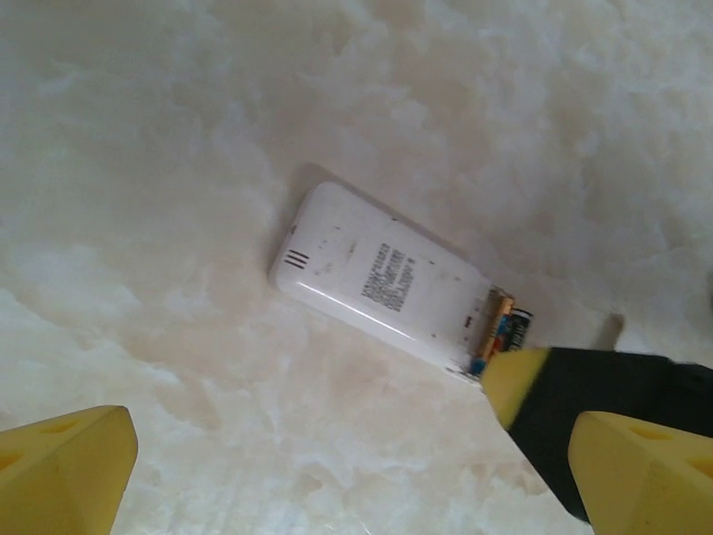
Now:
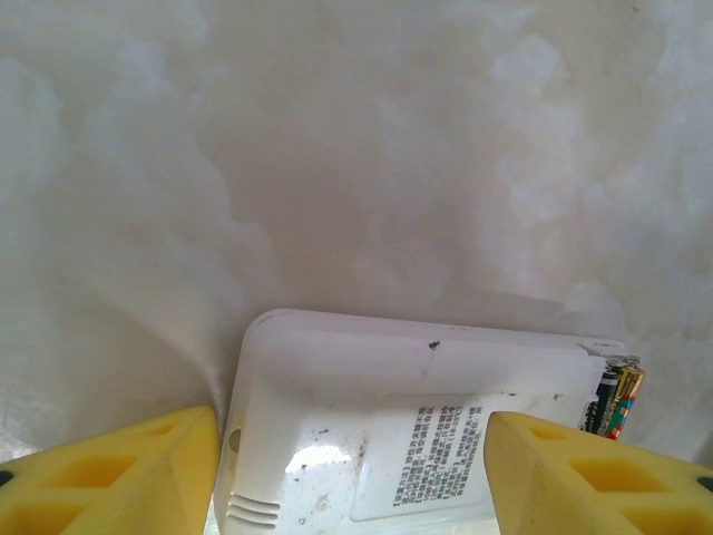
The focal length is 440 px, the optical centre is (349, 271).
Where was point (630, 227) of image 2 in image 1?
[488, 200]
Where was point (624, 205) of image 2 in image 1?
[482, 187]
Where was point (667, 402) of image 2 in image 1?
[547, 320]
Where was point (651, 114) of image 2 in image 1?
[486, 139]
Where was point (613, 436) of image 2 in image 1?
[497, 318]
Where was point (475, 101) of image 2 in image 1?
[384, 130]
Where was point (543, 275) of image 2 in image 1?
[438, 223]
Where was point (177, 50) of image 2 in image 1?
[247, 106]
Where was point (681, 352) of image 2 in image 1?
[547, 285]
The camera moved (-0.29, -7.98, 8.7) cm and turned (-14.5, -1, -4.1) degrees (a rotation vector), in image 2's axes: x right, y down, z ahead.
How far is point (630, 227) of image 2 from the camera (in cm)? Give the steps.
Same point in image 1: (488, 200)
Lens distortion: small
With the camera's turn undone = (488, 200) rotated by (14.5, 1, 4.1) degrees = (517, 89)
Disparity in y = 89 - 227 = -138 px
Pixels from centre = 89 - 271 = -182 px
Depth = (focal length * move down - pixels from centre * move ahead) / disparity = (440 * (-7.98) - (-182) * 8.7) / (-138) = (-3511.2 - (-1583.4)) / (-138) = -1927.8 / (-138) = 14.0 cm
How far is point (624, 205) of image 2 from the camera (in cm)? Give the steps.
Same point in image 1: (482, 187)
Lens distortion: small
With the camera's turn undone = (482, 187) rotated by (14.5, 1, 4.1) degrees = (512, 74)
Disparity in y = 74 - 205 = -131 px
Pixels from centre = 74 - 271 = -197 px
Depth = (focal length * move down - pixels from centre * move ahead) / disparity = (440 * (-7.98) - (-197) * 8.7) / (-131) = (-3511.2 - (-1713.9)) / (-131) = -1797.3 / (-131) = 13.7 cm
